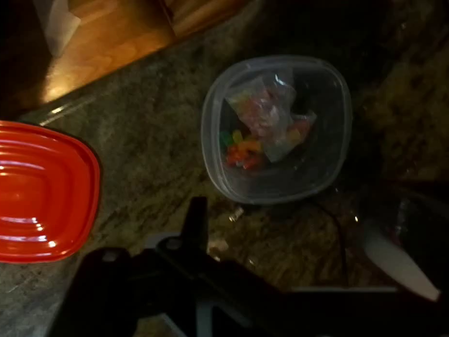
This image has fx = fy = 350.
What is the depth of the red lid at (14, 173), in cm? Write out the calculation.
Actual span ≈ 15.5 cm
Opposite edges: (6, 261), (19, 123)
Span in the image = sqrt((19 - 6)^2 + (261 - 123)^2) = 139 px
Distance = focal length * actual span / span in the image = 350 * 15.5 / 139 = 39.0 cm
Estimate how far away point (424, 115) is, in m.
0.544
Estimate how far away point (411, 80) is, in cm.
51.9
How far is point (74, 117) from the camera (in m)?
0.386
